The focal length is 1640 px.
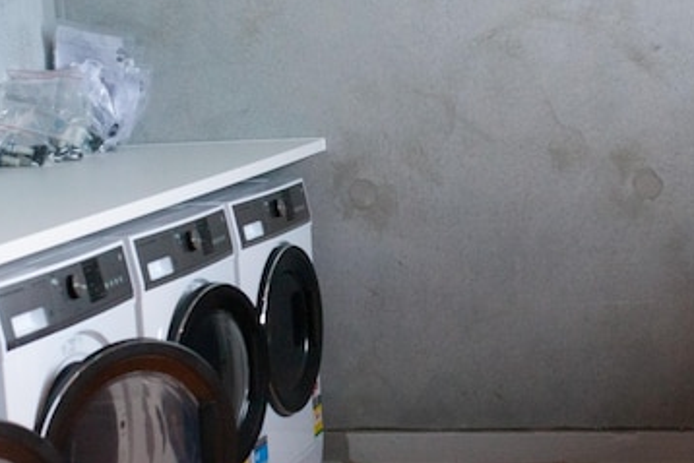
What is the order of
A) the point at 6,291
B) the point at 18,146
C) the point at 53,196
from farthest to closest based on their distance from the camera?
1. the point at 18,146
2. the point at 53,196
3. the point at 6,291

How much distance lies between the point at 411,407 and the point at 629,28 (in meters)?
1.20

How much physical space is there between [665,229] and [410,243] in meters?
0.69

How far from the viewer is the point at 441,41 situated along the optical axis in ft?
14.2

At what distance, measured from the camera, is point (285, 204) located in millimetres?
4193

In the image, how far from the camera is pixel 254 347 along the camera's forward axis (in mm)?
3823

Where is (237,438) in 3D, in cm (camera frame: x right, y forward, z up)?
(-25, 371, -47)

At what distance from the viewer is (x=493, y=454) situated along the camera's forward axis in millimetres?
4467

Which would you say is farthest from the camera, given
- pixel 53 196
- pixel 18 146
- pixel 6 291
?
pixel 18 146

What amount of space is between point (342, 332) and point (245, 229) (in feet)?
2.55

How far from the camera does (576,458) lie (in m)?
4.40

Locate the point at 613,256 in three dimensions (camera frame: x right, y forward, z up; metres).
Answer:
(0.71, 4.31, -0.07)

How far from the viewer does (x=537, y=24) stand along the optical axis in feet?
14.0

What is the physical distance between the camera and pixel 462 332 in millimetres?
4462

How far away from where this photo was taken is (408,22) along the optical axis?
14.3 feet

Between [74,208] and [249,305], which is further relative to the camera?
[249,305]

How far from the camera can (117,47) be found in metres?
4.55

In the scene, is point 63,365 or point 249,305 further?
point 249,305

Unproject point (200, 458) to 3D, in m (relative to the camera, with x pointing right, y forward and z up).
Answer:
(-0.30, 3.39, -0.47)

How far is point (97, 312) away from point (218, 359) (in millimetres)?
691

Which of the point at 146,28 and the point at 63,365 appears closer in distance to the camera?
the point at 63,365

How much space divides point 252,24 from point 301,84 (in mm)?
211

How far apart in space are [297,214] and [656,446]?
44.9 inches
